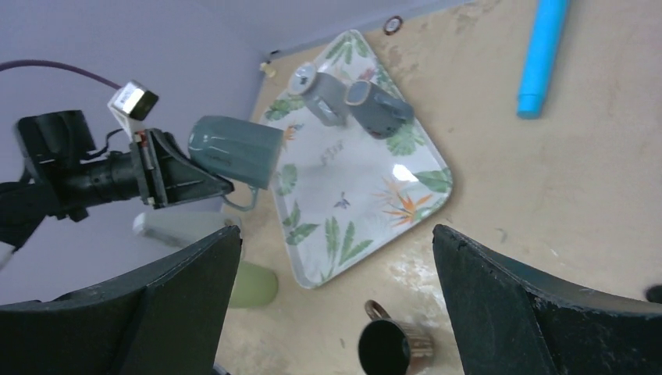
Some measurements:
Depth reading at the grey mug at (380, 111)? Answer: The scene depth at the grey mug at (380, 111) is 19.7 in.
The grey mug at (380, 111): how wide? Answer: The grey mug at (380, 111) is roughly 2.5 in across.
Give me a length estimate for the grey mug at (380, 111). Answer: The maximum extent of the grey mug at (380, 111) is roughly 3.9 in.
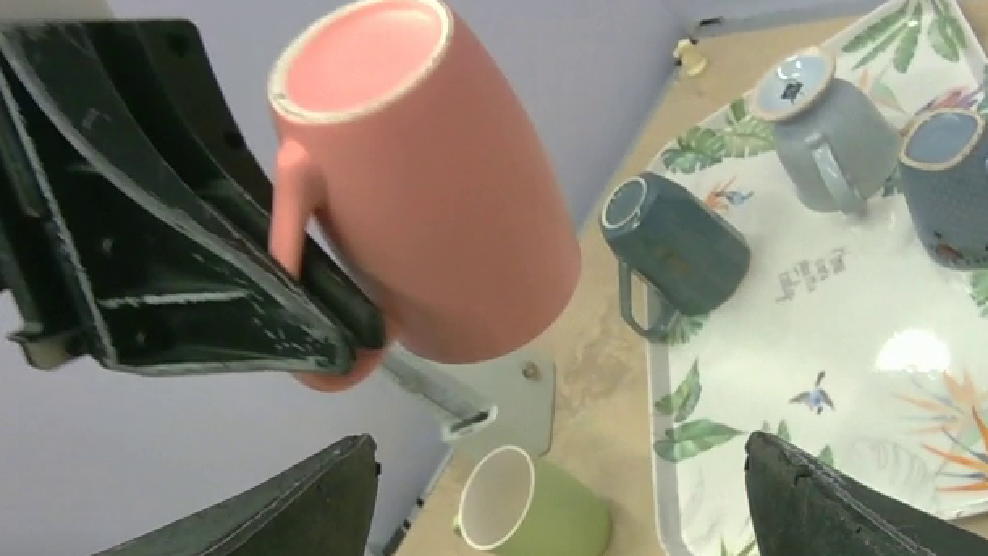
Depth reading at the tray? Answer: The scene depth at the tray is 16.6 in.
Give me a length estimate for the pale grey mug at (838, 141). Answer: The maximum extent of the pale grey mug at (838, 141) is roughly 4.7 in.
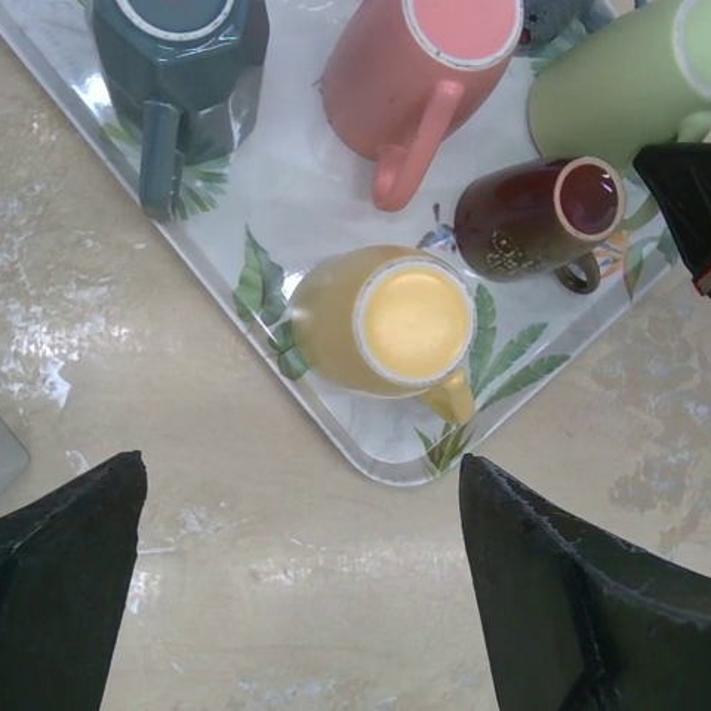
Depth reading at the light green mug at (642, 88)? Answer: The scene depth at the light green mug at (642, 88) is 12.5 in.
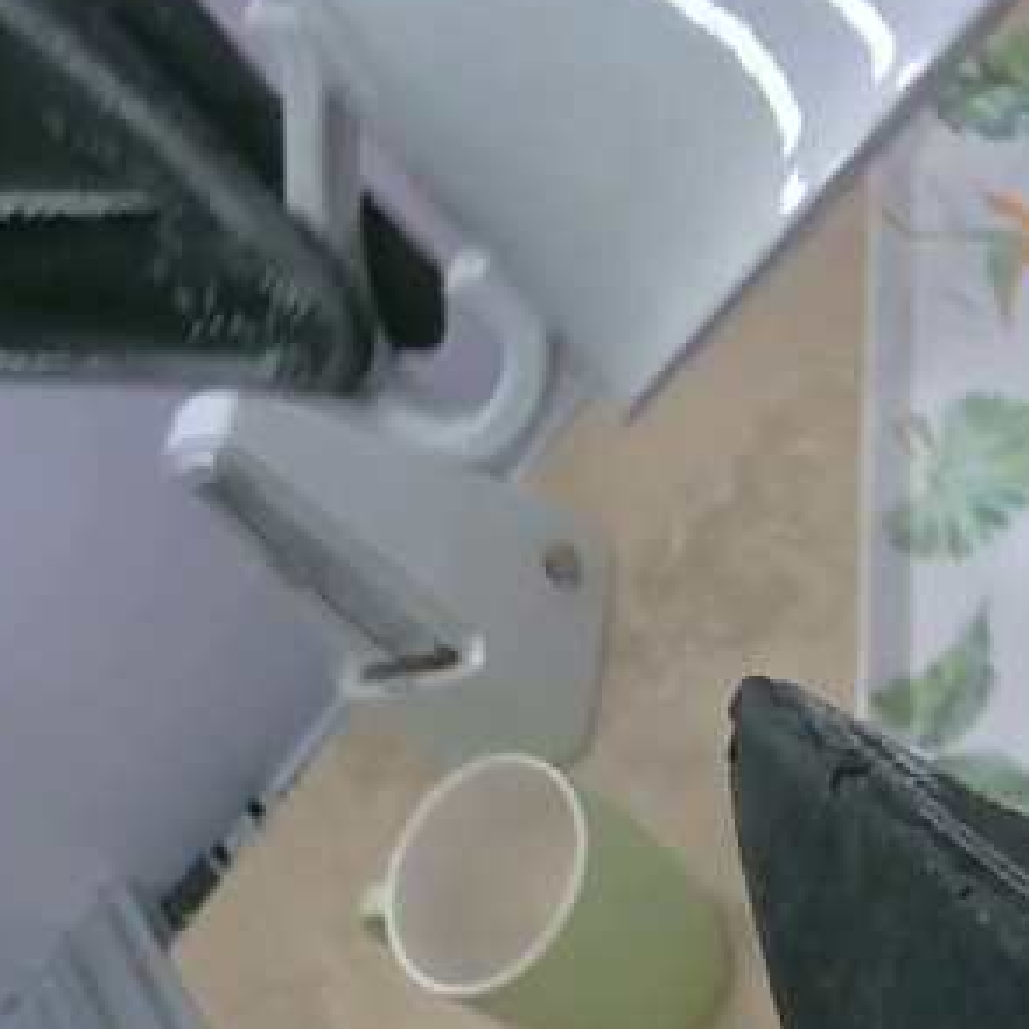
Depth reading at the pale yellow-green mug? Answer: The scene depth at the pale yellow-green mug is 18.9 in.
